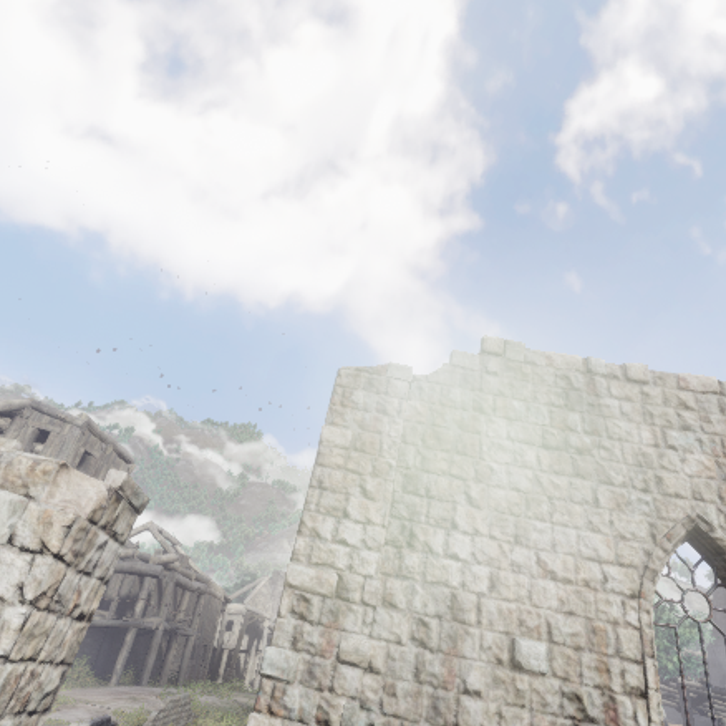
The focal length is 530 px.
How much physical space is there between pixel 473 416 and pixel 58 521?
660 cm

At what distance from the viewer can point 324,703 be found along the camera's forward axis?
716cm

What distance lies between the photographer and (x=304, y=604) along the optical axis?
304 inches

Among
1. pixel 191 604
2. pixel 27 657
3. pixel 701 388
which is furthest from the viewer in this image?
pixel 191 604

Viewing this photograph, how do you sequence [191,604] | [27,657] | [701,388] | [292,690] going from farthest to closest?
[191,604] > [701,388] > [27,657] > [292,690]

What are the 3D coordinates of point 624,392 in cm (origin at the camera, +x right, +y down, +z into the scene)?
(490, 54, 971)

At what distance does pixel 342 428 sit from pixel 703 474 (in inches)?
243

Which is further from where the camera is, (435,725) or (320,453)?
(320,453)

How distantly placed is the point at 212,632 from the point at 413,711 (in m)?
37.7

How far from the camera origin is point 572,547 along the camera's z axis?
8377 mm

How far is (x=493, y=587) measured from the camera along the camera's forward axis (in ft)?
26.5

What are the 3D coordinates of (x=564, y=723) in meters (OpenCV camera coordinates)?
(2.71, 4.78, 7.28)

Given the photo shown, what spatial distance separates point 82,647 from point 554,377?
90.4ft

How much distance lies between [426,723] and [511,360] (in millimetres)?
5879

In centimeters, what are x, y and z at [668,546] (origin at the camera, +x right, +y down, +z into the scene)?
(489, 290, 840)

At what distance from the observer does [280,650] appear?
7.42m

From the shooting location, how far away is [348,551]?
26.4ft

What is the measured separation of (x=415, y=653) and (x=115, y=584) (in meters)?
25.8

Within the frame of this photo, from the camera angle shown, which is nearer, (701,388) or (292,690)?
(292,690)

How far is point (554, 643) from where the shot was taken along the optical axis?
7.73m

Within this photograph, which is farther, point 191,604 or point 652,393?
point 191,604

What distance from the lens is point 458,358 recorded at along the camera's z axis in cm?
1001

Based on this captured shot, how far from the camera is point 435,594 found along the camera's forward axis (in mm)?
8039
